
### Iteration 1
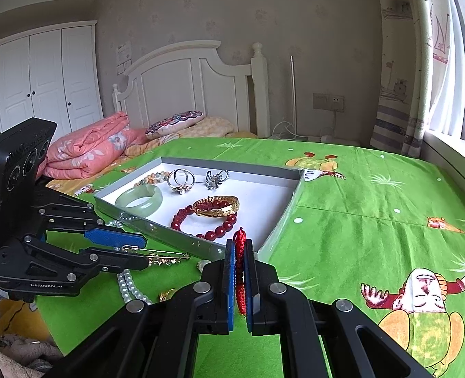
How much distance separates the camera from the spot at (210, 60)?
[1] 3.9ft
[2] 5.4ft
1
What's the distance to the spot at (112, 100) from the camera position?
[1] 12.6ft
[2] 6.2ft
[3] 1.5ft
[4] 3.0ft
2
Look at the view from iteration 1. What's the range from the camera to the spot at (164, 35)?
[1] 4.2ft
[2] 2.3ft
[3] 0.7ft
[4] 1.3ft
1

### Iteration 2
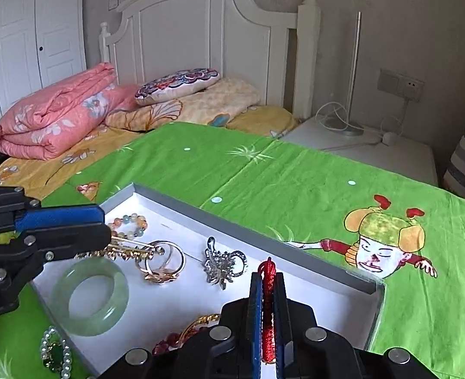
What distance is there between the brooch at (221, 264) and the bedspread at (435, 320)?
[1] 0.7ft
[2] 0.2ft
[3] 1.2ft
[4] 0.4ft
1
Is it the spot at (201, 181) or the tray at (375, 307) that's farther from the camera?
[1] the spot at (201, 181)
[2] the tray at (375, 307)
1
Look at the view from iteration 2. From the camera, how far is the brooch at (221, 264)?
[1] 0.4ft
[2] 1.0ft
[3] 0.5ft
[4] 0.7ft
4
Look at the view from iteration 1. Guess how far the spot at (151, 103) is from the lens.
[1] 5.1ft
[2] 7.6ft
1
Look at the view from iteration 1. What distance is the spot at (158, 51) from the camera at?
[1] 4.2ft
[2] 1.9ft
1
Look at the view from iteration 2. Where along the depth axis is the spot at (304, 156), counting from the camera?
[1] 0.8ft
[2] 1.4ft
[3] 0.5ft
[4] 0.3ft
2
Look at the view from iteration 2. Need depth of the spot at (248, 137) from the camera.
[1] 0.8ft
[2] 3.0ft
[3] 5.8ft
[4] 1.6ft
4
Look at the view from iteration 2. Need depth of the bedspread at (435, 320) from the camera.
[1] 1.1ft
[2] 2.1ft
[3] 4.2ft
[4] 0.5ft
4
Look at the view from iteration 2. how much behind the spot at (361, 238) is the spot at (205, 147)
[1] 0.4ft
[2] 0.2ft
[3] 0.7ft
3
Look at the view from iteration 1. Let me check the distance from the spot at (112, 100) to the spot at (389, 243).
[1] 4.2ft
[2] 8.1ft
2
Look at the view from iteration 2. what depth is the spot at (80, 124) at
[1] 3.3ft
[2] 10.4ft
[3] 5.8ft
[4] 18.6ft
1
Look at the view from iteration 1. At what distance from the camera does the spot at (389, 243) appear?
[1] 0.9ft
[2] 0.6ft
2
